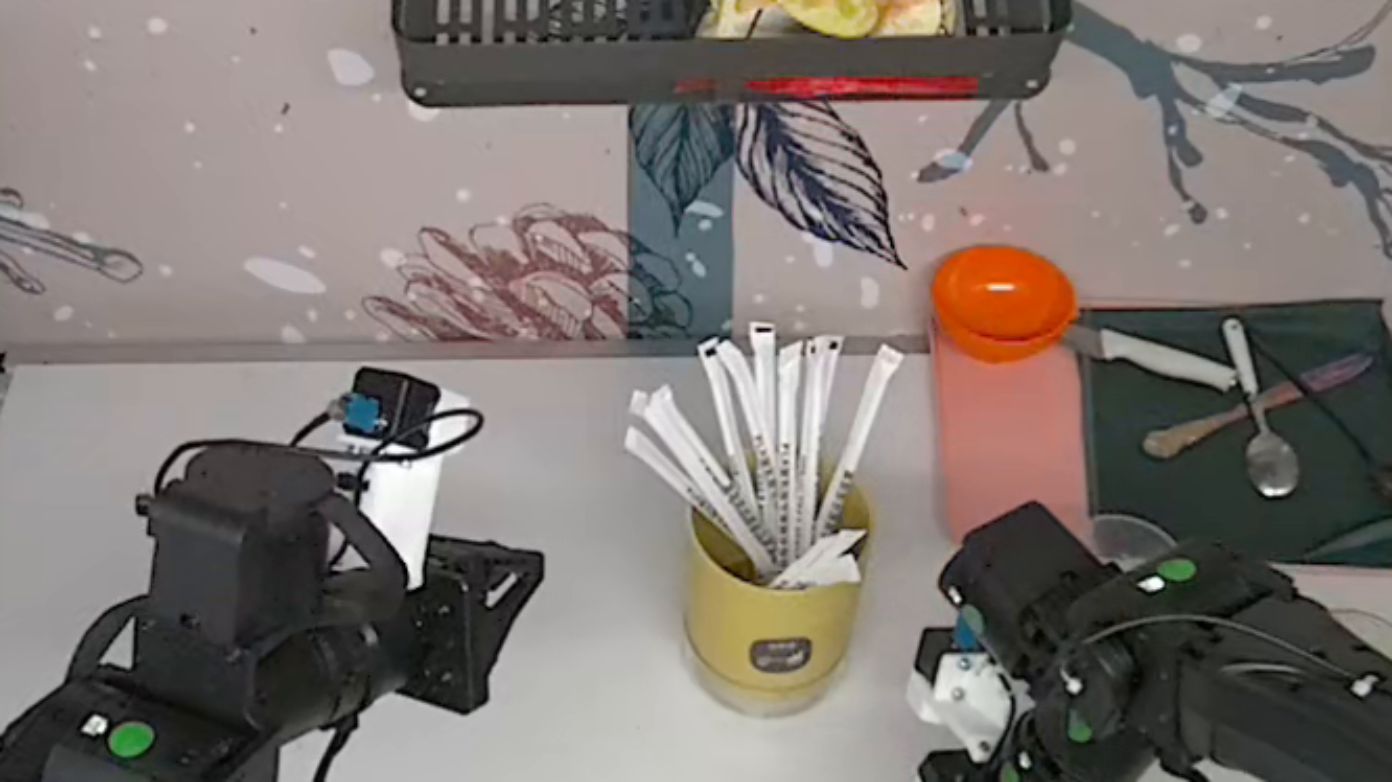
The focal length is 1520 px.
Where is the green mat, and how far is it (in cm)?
(1332, 444), 115.4 cm
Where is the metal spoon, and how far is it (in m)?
(1273, 467), 1.146 m
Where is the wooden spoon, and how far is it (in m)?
(1161, 446), 1.159 m
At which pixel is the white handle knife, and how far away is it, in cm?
(1112, 341), 121.8 cm
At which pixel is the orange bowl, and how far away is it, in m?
(989, 302), 1.204 m
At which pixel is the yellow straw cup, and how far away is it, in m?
(761, 649), 0.940 m
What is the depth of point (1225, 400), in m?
1.19
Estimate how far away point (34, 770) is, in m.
0.53
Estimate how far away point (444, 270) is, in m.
1.23
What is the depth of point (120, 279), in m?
1.23
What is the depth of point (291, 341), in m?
1.27
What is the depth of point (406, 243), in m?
1.22
